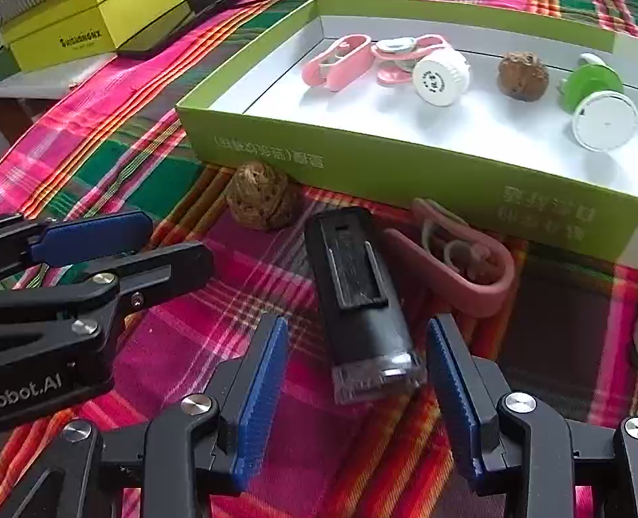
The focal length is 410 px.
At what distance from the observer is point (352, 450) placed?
0.115 meters

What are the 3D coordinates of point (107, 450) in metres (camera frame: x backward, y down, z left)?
(-0.071, 0.040, 0.044)

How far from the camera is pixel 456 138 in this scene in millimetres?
183

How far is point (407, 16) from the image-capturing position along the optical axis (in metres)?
0.229

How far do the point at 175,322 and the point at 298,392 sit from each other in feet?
0.195

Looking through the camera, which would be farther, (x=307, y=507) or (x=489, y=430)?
(x=307, y=507)

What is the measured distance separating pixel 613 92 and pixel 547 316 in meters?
0.103

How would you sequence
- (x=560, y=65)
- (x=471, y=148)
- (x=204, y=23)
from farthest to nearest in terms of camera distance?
1. (x=204, y=23)
2. (x=560, y=65)
3. (x=471, y=148)

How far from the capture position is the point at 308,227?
14.7 cm

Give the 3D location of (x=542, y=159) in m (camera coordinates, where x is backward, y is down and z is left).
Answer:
(-0.164, -0.044, -0.102)

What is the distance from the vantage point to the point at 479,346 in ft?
0.414

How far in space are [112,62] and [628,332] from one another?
18.66 inches

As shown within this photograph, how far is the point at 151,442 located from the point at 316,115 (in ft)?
0.612

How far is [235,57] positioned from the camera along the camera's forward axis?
0.205m

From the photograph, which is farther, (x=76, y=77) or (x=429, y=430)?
(x=76, y=77)

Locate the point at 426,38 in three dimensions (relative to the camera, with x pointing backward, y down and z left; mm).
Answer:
(-208, -128, -61)

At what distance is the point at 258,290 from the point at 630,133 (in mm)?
179

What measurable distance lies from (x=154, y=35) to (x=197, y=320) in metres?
0.337

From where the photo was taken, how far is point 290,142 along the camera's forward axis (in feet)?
0.534

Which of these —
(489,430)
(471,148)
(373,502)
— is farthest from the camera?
(471,148)

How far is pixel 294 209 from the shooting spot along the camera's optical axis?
6.74 inches

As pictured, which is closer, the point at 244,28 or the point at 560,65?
the point at 560,65

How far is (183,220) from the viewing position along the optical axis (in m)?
0.190
